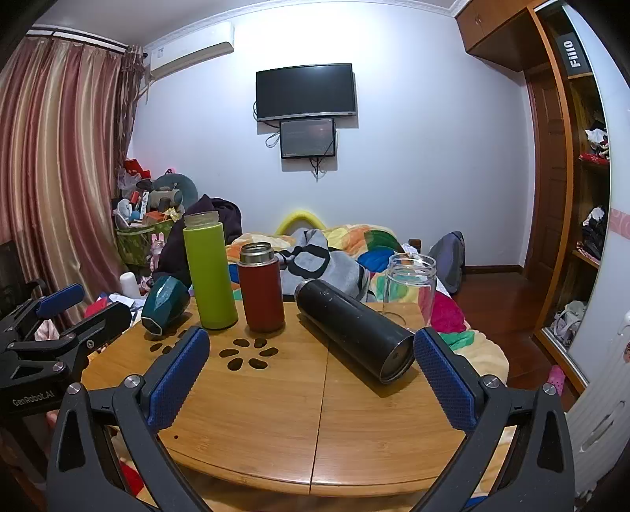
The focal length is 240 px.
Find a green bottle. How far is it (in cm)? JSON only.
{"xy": [204, 240], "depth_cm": 32.2}
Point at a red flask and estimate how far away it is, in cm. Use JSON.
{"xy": [259, 265], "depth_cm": 32.1}
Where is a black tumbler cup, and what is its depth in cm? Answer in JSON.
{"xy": [381, 345], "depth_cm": 23.1}
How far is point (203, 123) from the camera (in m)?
1.678
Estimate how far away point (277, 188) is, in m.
1.840
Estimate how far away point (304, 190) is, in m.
1.823
